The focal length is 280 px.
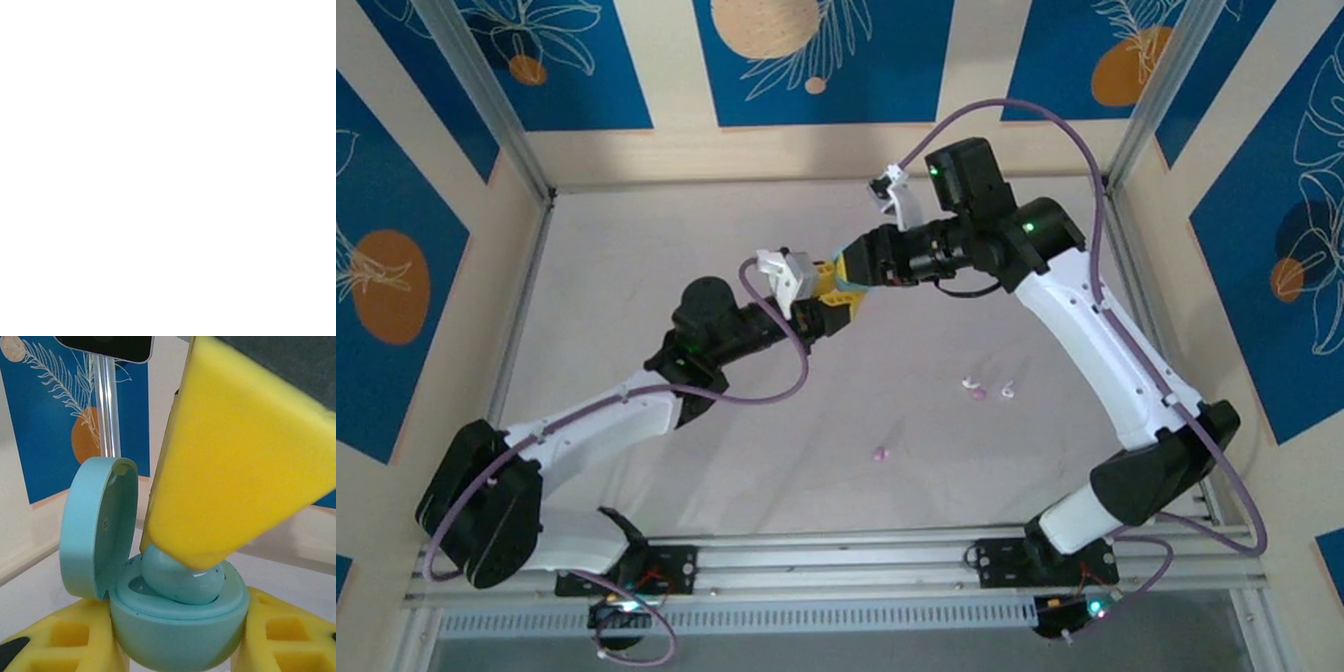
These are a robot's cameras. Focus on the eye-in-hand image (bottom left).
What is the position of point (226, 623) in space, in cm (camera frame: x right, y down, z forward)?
(1.4, 2.8, 6.4)

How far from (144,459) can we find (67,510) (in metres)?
0.736

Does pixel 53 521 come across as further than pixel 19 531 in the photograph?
Yes

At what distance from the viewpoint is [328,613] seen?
0.482m

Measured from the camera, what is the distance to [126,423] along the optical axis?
0.768 m

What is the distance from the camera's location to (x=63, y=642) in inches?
2.77

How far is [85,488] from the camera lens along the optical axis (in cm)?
6.3

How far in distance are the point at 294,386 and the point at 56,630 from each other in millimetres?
73

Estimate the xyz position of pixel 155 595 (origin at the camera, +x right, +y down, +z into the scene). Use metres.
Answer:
(-0.003, 0.023, 0.069)

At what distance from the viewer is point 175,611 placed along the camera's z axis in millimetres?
62

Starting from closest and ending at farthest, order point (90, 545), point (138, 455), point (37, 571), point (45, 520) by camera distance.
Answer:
point (90, 545), point (37, 571), point (45, 520), point (138, 455)

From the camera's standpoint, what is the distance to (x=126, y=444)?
79.2 cm

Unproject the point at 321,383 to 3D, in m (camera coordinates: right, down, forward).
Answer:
(0.023, -0.018, 0.040)

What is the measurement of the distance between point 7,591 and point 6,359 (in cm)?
44.2

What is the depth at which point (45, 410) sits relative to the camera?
0.609 meters

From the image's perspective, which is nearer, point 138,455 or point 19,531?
point 19,531

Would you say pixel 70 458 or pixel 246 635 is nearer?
pixel 246 635

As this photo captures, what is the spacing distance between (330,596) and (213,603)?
56.8 cm

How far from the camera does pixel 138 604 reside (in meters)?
0.065

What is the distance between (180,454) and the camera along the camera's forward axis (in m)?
0.045

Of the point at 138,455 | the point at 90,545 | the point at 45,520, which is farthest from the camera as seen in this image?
the point at 138,455

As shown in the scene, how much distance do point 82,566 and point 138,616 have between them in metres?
0.017

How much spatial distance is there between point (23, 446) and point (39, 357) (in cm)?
18.9
